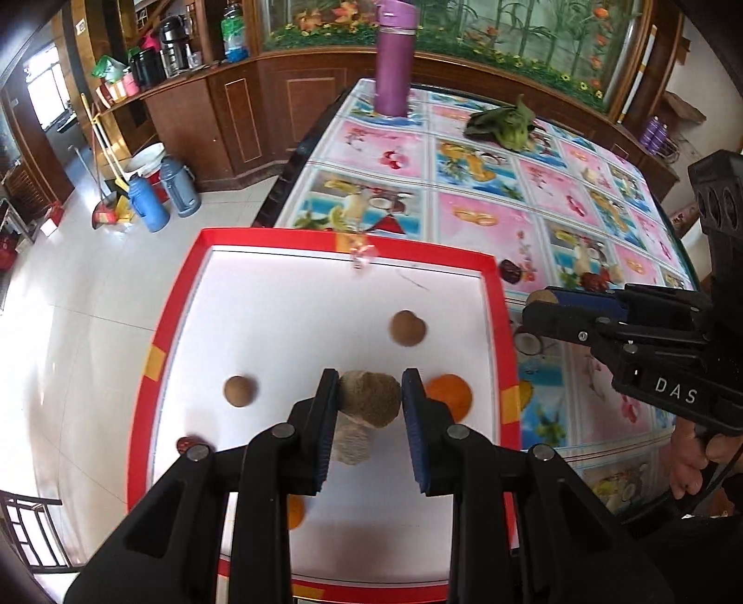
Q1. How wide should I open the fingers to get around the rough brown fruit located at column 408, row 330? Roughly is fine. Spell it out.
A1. twenty-six millimetres

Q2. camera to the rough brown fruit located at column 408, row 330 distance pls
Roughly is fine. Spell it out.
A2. one hundred ninety-six millimetres

